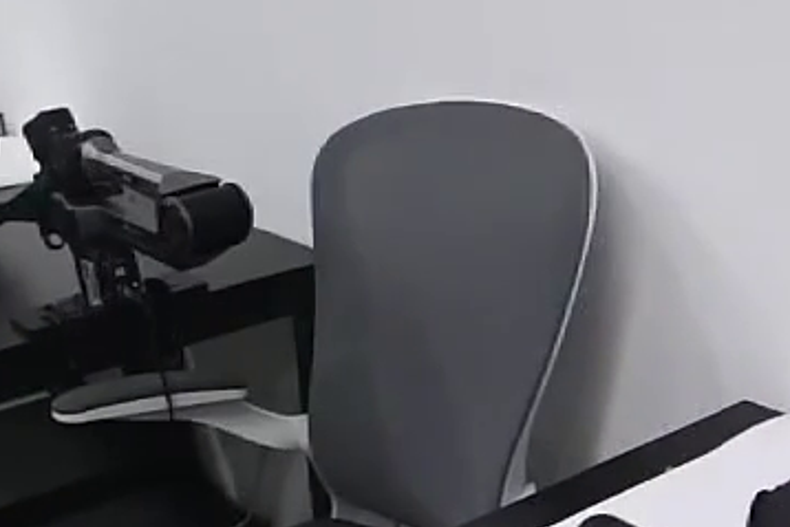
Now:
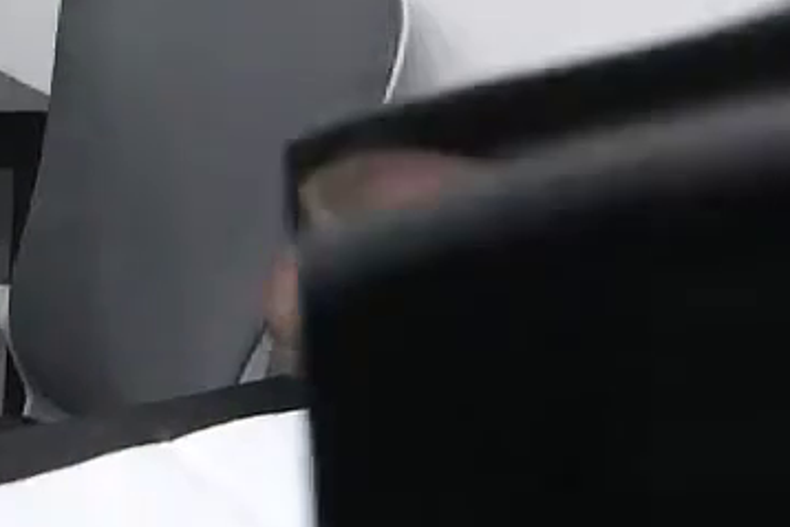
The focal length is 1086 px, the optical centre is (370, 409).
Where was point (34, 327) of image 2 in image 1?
[333, 449]
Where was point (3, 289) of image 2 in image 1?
[301, 419]
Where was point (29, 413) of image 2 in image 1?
[338, 516]
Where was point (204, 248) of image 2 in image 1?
[458, 375]
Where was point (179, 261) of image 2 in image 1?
[440, 387]
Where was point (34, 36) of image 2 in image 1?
[290, 202]
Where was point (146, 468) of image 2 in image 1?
out of view
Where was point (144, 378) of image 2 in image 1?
[427, 485]
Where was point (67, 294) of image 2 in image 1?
[353, 421]
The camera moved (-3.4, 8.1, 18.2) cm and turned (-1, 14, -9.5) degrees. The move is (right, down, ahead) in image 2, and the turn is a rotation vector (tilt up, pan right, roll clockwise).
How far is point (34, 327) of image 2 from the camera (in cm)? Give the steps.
Same point in image 1: (333, 449)
Lens distortion: small
Corrected for the turn = (333, 449) rotated by (1, -14, 9.5) degrees = (56, 402)
Parallax in y = 402 - 327 = 75 px
Pixels from centre = 402 - 409 = -7 px
Depth = (focal length × move down - pixels from centre × move ahead) / parallax = (1086 × 8.1 - (-7) × 18.2) / 75 = (8796.6 - (-127.4)) / 75 = 8924 / 75 = 119.0 cm
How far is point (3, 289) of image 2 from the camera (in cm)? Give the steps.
Same point in image 1: (301, 419)
Lens distortion: small
Corrected for the turn = (301, 419) rotated by (1, -14, 9.5) degrees = (27, 365)
Parallax in y = 365 - 289 = 76 px
Pixels from centre = 365 - 409 = -44 px
Depth = (focal length × move down - pixels from centre × move ahead) / parallax = (1086 × 8.1 - (-44) × 18.2) / 76 = (8796.6 - (-800.8)) / 76 = 9597.4 / 76 = 126.3 cm
